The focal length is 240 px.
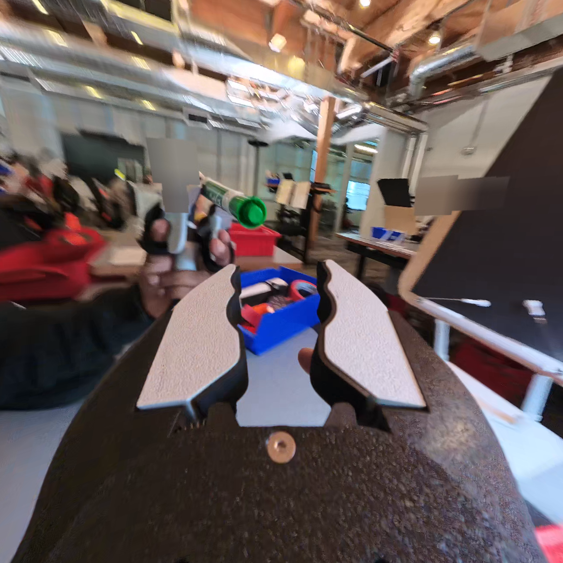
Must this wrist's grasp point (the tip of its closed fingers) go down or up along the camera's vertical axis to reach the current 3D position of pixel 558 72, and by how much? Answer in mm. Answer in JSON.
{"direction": "up", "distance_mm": 342}

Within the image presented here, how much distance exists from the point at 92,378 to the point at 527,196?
2.391 feet

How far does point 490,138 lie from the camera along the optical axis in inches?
147.59

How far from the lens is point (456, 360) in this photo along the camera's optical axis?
157.0 cm

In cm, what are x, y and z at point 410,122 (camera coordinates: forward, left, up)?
(424.0, -231.3, 285.0)

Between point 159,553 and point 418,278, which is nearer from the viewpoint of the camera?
point 159,553

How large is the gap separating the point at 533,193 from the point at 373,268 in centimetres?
402.7

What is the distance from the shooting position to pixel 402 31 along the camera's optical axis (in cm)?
293.2

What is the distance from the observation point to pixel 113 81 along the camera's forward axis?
436.3 cm

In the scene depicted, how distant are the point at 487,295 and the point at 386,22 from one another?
4554 mm

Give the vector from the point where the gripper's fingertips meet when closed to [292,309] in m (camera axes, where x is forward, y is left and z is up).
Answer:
(0.365, -0.024, -0.069)

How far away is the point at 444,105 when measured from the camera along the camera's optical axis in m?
4.347

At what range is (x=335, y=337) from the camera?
0.262ft

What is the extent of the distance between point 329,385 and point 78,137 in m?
6.581

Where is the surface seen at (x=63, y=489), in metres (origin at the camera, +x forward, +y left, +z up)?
(0.047, 0.043, -0.041)

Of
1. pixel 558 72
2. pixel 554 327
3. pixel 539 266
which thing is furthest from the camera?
pixel 558 72

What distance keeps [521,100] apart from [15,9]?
7358mm

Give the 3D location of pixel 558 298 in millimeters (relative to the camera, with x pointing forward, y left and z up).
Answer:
(301, -353, -22)

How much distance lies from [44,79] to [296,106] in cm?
460.7

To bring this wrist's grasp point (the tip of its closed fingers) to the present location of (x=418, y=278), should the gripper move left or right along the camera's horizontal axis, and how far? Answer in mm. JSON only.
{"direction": "right", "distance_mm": 272}

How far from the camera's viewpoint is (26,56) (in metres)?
3.744

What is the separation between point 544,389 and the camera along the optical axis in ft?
1.073

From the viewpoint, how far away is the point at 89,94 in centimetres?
461.4

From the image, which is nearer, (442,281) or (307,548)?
(307,548)

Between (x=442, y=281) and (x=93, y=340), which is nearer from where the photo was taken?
(x=93, y=340)

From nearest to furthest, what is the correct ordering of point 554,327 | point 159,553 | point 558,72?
point 159,553 < point 554,327 < point 558,72

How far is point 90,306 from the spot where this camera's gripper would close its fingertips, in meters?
0.316
